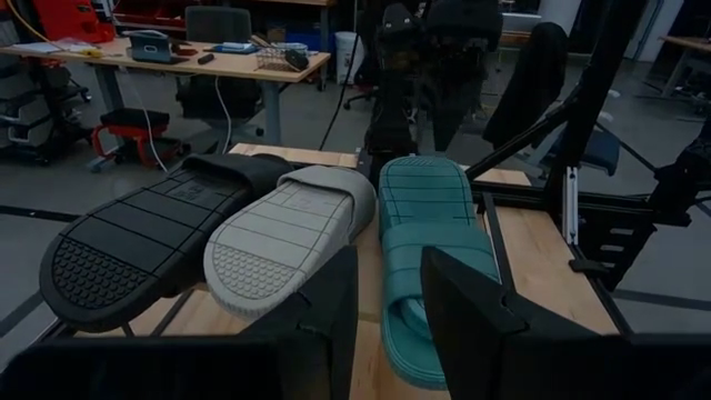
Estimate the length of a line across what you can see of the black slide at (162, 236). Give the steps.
Real size ≈ 25.7 cm
Opposite edges: (46, 301), (290, 166)
Size in the image = √((290 - 46)² + (301 - 166)²) = 279 px
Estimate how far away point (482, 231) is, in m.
0.34
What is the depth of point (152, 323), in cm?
47.2
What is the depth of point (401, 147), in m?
0.68
